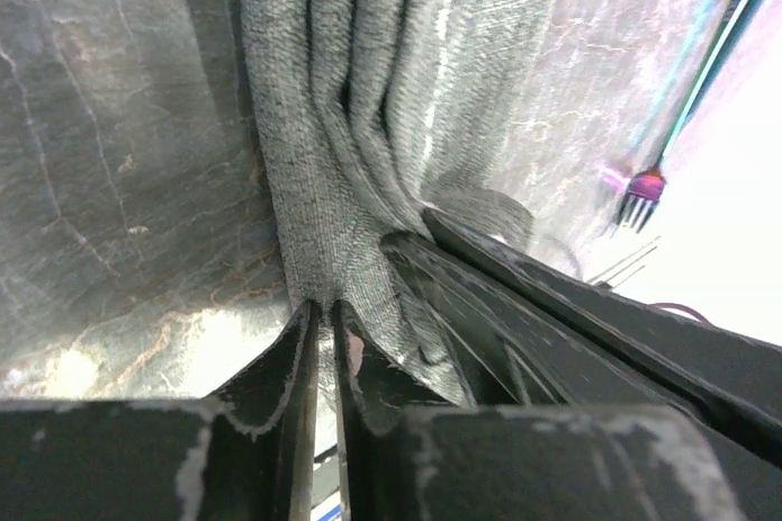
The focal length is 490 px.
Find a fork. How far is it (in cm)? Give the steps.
Pixel: (646, 186)
Edges: (629, 228), (655, 162)
Size in pixels = sqrt((655 - 629)**2 + (228 - 162)**2) = 71 px
Real size ~ 5.6 cm
Depth = focal length * real size / size in pixels = 490 * 5.6 / 71 = 38.6 cm
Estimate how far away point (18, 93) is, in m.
0.07
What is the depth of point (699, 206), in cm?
60.7
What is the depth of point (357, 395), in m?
0.08
